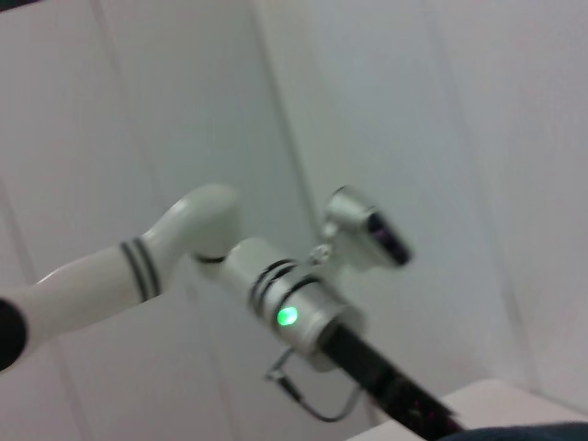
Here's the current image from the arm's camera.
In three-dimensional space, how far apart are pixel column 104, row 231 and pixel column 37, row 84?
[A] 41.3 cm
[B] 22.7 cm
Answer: A
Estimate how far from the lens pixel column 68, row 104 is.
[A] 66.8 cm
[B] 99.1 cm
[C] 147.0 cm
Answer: C
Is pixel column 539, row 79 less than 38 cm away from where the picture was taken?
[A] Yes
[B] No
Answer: B
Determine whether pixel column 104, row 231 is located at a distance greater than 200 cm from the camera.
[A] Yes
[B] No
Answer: B
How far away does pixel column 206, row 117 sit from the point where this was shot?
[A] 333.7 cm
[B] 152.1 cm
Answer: B
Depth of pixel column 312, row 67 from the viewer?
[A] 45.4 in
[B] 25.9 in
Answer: A
